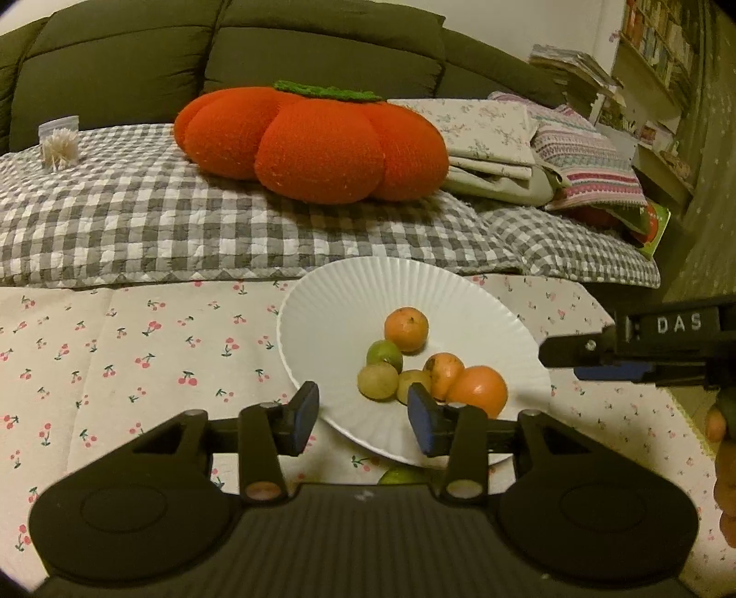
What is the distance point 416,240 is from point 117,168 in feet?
1.24

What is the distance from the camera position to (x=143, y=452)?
0.07 meters

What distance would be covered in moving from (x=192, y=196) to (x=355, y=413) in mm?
265

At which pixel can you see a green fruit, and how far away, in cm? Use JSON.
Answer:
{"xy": [402, 476], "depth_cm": 17.5}

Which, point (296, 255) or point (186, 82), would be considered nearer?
point (296, 255)

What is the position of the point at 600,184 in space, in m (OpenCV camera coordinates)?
(0.473, -0.250, 0.531)

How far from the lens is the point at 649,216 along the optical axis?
1.984ft

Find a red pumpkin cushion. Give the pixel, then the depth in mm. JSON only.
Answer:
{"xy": [313, 142], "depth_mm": 288}

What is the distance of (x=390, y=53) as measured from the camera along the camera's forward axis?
0.67 metres

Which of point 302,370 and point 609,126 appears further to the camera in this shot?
point 609,126

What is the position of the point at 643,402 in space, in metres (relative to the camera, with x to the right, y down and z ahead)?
(0.324, 0.108, 0.286)

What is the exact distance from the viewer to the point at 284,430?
0.325 feet

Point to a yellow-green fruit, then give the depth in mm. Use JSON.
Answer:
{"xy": [377, 380], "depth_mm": 215}

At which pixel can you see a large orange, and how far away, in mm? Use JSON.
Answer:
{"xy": [478, 390], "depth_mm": 197}

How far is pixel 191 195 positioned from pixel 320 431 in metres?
0.26

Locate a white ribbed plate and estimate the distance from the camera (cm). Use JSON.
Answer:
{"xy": [331, 313], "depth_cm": 26.8}

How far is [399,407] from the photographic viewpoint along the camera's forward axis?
0.750 feet

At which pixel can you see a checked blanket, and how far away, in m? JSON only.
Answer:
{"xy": [137, 221], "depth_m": 0.268}

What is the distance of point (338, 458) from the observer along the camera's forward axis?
198 millimetres

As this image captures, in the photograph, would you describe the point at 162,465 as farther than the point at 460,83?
No

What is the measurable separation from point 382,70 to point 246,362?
30.46 inches

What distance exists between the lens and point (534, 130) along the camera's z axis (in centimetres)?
56.3

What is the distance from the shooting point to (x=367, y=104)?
366mm
